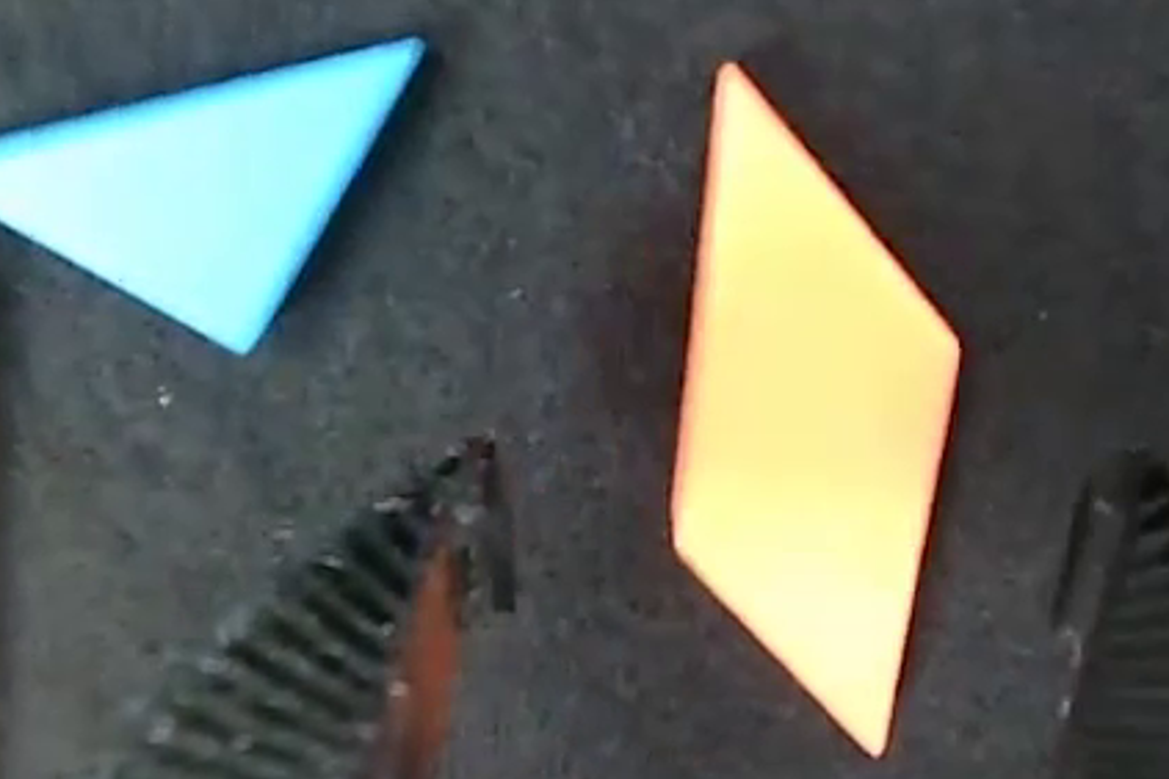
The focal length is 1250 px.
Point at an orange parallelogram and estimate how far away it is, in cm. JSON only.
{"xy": [813, 404], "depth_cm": 12.8}
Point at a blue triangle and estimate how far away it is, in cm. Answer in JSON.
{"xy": [194, 172], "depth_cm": 11.6}
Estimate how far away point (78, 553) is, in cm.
14.0
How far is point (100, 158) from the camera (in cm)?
11.6
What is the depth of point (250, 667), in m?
0.096
